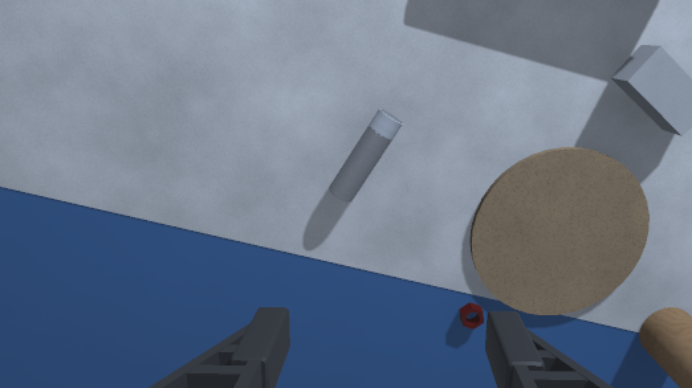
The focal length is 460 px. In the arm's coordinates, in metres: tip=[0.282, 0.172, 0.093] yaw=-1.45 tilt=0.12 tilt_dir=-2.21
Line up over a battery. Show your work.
Battery: at (365, 155)
Spot straight below the gripper: (368, 165)
Error right in the image ≈ -0.001 m
Error up in the image ≈ 0.005 m
Image right, in the arm's axes = (cos(yaw), sin(yaw)) = (cos(-1.45), sin(-1.45)) = (0.121, -0.993)
Image up, in the arm's axes = (-sin(yaw), cos(yaw)) = (0.993, 0.121)
Move = error right × image right + error up × image up = -0.001 × (0.121, -0.993) + 0.005 × (0.993, 0.121) = (0.005, 0.002) m
Goal = tip + move = (0.282, 0.172) + (0.005, 0.002) = (0.287, 0.174) m
Length of the move = √(0.005² + 0.002²) = 0.005 m
Lined up before moving (within 0.02 m)? 0.005 < 0.02, so yes
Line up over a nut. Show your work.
Nut: at (472, 321)
Spot straight below the gripper: (368, 165)
Error right in the image ≈ 0.063 m
Error up in the image ≈ -0.102 m
Image right, in the arm's axes = (cos(yaw), sin(yaw)) = (cos(-1.45), sin(-1.45)) = (0.121, -0.993)
Image up, in the arm's axes = (-sin(yaw), cos(yaw)) = (0.993, 0.121)
Move = error right × image right + error up × image up = 0.063 × (0.121, -0.993) + (-0.102) × (0.993, 0.121) = (-0.094, -0.075) m
Goal = tip + move = (0.282, 0.172) + (-0.094, -0.075) = (0.188, 0.097) m
Length of the move = √((-0.094)² + (-0.075)²) = 0.120 m
Lined up before moving (within 0.02 m)? 0.120 ≥ 0.02, so no
